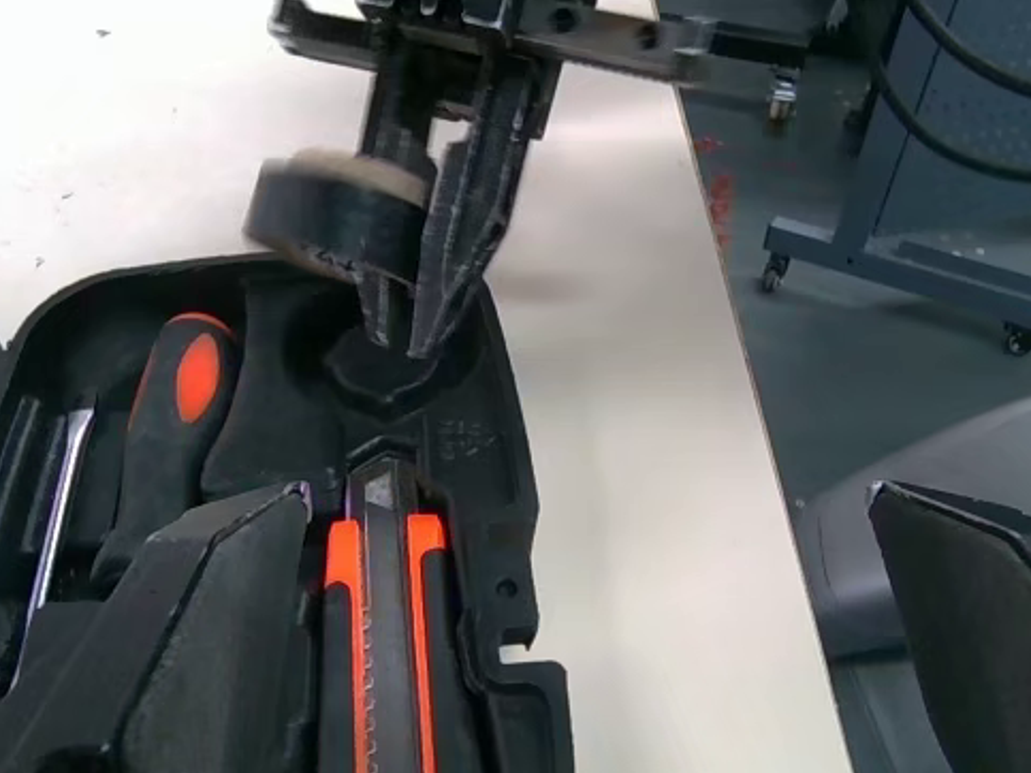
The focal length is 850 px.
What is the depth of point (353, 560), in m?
0.197
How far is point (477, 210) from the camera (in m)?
0.197
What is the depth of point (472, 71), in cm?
20.5
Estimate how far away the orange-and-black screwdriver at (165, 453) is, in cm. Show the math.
Real size ≈ 2.1 cm
Edge pixels: (126, 441), (201, 465)
Size in pixels = sqrt((201 - 126)^2 + (465 - 441)^2) = 79 px
Distance = focal length * real size / size in pixels = 850 * 2.1 / 79 = 22.6 cm
